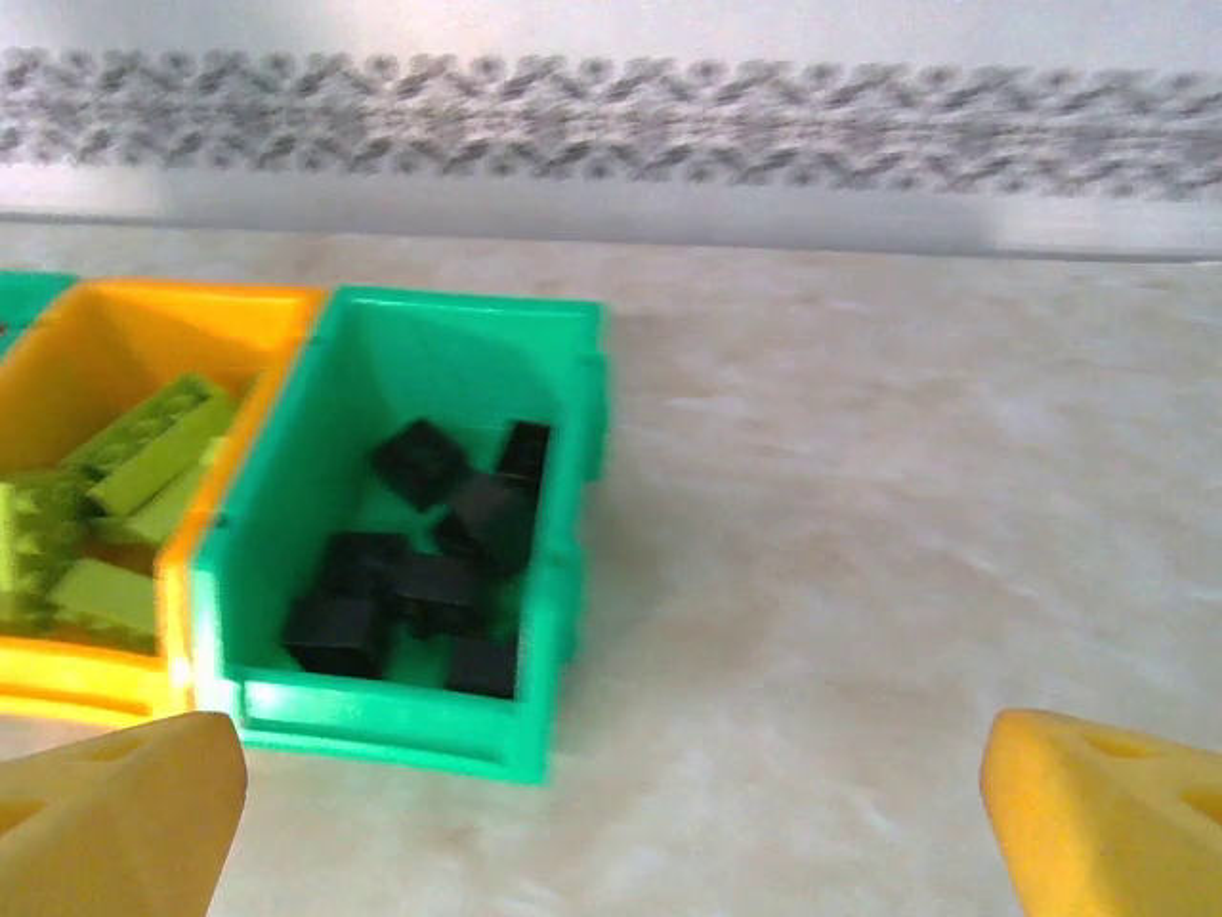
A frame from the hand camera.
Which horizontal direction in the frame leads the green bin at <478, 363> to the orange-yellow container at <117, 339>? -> Left.
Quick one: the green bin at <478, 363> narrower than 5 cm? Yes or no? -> No.
